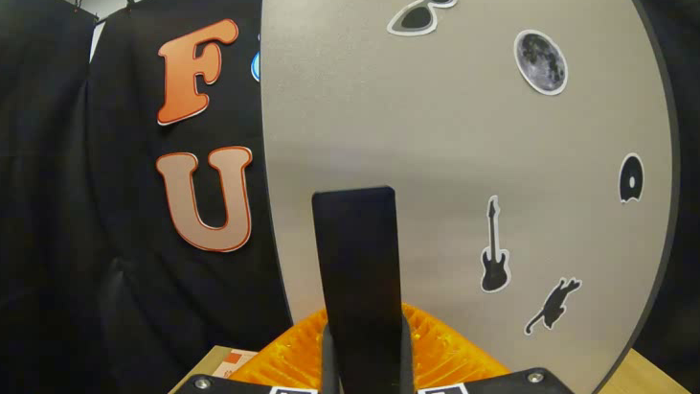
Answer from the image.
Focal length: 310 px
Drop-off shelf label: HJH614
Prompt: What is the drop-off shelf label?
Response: HJH614

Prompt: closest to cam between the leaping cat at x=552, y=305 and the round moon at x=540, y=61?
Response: round moon

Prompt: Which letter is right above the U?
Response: the letter F

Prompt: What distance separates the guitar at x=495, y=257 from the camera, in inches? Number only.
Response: 6.8

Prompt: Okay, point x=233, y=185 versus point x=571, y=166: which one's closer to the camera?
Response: point x=571, y=166

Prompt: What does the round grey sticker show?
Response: the moon

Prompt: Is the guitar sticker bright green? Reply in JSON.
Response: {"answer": "no"}

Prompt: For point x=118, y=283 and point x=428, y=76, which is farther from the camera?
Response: point x=118, y=283

